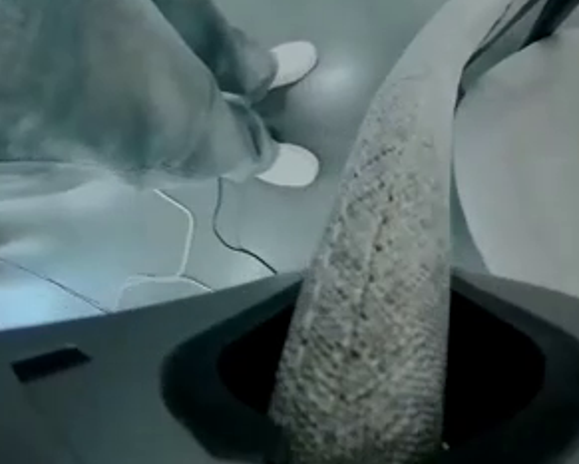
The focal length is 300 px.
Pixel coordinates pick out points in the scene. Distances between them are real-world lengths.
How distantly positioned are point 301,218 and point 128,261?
0.602 metres

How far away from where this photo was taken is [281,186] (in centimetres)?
81.0

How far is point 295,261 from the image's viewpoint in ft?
2.733

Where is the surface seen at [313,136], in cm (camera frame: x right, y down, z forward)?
(5.5, -24.5, 76.5)

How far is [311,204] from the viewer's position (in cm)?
79.5

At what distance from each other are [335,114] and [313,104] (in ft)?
0.219

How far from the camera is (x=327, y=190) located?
77.6 centimetres

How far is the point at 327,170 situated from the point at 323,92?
0.210 metres

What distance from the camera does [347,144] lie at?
742mm

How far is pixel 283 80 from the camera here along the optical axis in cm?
75.9

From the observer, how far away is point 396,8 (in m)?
0.637

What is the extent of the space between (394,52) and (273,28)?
366 millimetres

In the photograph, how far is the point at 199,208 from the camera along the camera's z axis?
2.934 ft

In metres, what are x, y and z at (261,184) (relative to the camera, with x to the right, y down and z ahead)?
(-0.076, -0.124, 0.826)

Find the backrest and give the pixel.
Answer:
(388,200)
